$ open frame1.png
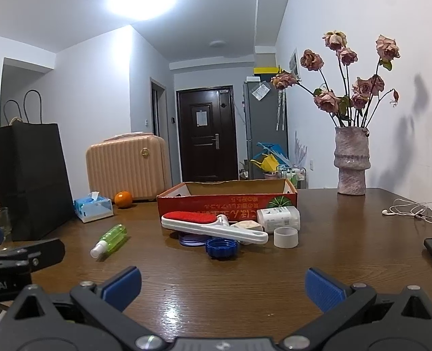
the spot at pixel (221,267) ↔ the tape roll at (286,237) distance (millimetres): 128
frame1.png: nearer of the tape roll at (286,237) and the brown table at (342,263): brown table
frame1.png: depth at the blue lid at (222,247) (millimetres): 402
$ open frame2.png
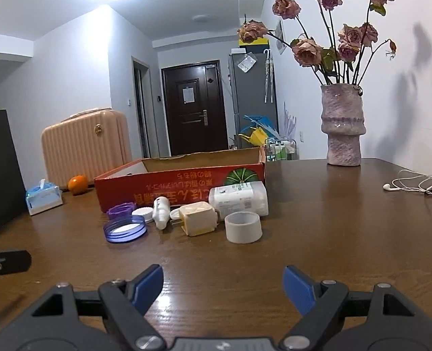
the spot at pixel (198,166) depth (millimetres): 644
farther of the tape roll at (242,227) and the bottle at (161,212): bottle
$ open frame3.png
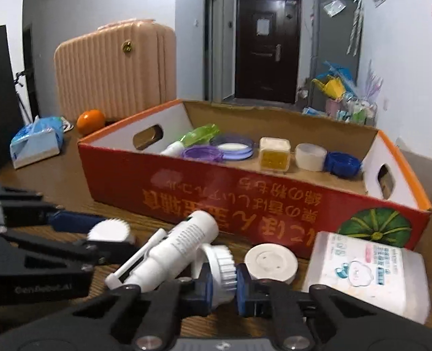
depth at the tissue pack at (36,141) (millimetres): 375
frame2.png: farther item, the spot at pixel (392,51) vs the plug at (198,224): spot at pixel (392,51)
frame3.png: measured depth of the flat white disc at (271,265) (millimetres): 170
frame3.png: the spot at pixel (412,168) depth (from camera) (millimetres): 367
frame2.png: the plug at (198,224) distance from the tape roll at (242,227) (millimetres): 67
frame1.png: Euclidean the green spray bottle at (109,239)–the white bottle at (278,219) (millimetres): 333
